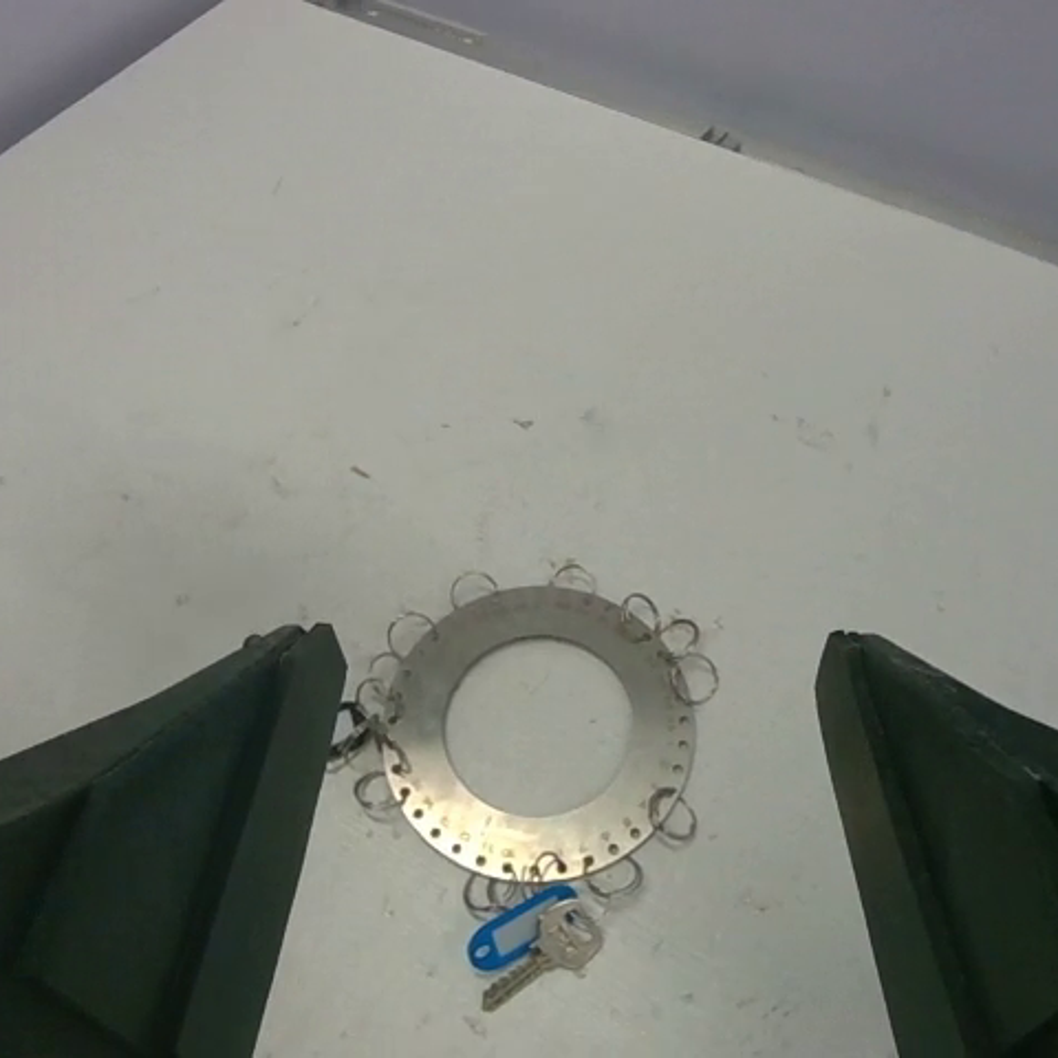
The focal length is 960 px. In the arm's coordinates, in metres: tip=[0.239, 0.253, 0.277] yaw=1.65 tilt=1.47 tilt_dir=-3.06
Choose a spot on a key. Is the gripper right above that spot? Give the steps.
Key: at (565, 946)
Going straight down, the gripper lands at: (598, 965)
Gap right in the picture: about -0.014 m
Gap up in the picture: about 0.006 m
Picture right, in the arm's axes = (cos(yaw), sin(yaw)) = (cos(1.65), sin(1.65)) = (-0.079, 0.997)
Picture up, in the arm's axes = (-sin(yaw), cos(yaw)) = (-0.997, -0.079)
Move = gap right * picture right + gap up * picture up = -0.014 * (-0.079, 0.997) + 0.006 * (-0.997, -0.079) = (-0.005, -0.014) m
Goal = tip + move = (0.239, 0.253) + (-0.005, -0.014) = (0.234, 0.239) m
Distance to move = sqrt((-0.005)^2 + (-0.014)^2) = 0.015 m
Lined up (within 0.02 m)? 0.015 < 0.02, so yes
